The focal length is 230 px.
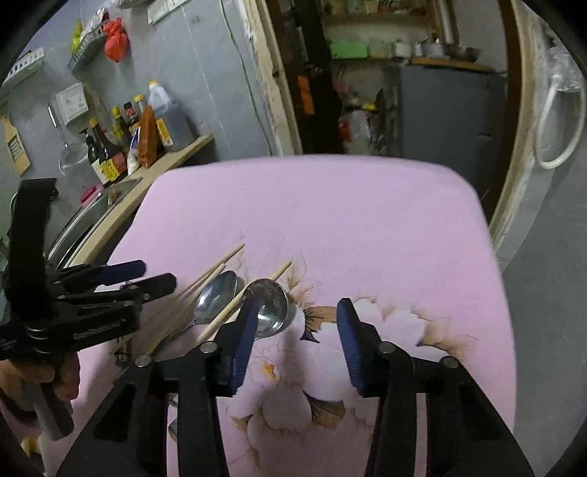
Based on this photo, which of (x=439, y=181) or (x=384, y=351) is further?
(x=439, y=181)

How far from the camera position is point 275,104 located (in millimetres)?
510

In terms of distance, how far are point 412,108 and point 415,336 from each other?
87.3 centimetres

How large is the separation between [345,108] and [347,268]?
1664mm

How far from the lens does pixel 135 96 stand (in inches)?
20.78

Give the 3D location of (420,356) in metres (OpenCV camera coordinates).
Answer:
(0.083, 0.072, 0.119)

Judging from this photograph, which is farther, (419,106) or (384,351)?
(419,106)

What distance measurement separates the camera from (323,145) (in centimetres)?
124.4

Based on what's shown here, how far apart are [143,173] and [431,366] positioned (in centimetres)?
74.9

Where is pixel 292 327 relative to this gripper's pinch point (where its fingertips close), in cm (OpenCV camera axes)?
(-0.3, 2.3, 3.0)

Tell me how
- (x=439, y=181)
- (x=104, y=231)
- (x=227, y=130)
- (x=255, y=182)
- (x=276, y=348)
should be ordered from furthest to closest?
1. (x=227, y=130)
2. (x=104, y=231)
3. (x=255, y=182)
4. (x=439, y=181)
5. (x=276, y=348)

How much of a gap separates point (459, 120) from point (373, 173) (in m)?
0.792

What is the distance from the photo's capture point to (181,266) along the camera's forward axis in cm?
22.7

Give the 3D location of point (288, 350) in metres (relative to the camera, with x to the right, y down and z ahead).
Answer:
(-0.004, 0.073, 0.147)

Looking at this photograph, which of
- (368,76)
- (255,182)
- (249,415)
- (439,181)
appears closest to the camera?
(249,415)

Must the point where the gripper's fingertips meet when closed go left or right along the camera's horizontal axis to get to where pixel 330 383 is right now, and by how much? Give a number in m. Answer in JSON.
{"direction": "right", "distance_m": 0.021}

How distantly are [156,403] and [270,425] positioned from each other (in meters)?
0.089

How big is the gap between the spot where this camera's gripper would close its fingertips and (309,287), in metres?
0.052

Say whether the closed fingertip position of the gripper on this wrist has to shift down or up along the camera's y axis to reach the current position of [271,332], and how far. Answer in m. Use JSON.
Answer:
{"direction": "down", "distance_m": 0.026}

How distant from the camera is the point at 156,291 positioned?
148mm

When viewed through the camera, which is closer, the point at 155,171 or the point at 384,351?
the point at 384,351

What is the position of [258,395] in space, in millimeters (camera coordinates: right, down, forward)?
(-25, 99, 126)

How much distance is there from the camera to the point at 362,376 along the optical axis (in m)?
0.066

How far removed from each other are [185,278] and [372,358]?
20.2 cm

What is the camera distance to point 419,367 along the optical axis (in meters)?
0.067

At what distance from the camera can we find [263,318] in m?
0.156

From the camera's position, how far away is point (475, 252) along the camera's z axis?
6.05 inches
